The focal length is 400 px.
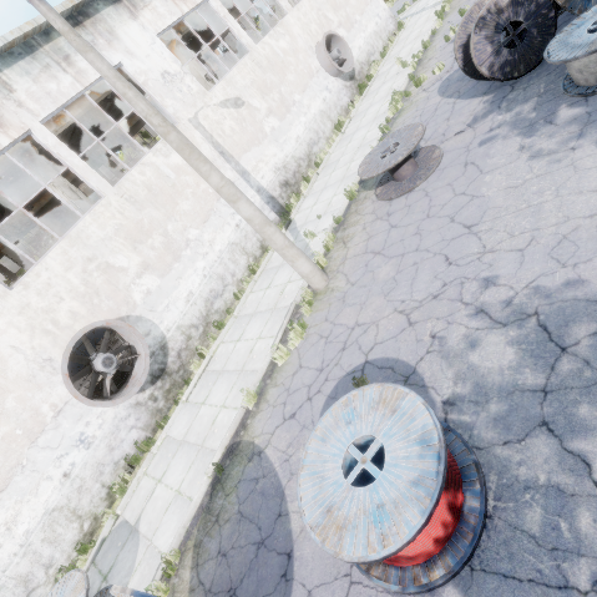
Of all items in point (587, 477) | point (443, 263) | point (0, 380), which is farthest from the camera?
point (0, 380)

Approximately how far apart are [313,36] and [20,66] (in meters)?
14.0

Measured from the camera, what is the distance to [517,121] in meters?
9.13

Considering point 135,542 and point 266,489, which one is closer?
point 266,489

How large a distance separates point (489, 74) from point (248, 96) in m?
9.19

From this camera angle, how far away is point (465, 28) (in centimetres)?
1013

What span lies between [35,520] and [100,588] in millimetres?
2294

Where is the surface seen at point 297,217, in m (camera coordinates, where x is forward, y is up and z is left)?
(15.04, 3.14, 0.08)

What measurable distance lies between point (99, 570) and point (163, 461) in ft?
7.95

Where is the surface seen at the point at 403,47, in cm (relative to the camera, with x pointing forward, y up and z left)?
(2093, 1363, -565)

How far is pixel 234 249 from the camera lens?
14.1 m

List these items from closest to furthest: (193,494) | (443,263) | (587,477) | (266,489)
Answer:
(587,477) < (266,489) < (443,263) < (193,494)

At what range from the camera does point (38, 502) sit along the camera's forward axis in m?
9.42

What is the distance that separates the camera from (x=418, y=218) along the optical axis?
369 inches

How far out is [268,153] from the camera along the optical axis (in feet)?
51.9

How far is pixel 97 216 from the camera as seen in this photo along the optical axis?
11.0 meters

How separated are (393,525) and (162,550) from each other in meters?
5.64

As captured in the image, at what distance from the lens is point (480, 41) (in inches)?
379

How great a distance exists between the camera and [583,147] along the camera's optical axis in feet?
23.8

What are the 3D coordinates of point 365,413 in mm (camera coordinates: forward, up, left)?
(5584, -1491, -869)

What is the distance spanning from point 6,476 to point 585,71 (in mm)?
14989

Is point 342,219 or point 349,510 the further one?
point 342,219

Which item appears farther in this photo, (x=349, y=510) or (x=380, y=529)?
(x=349, y=510)
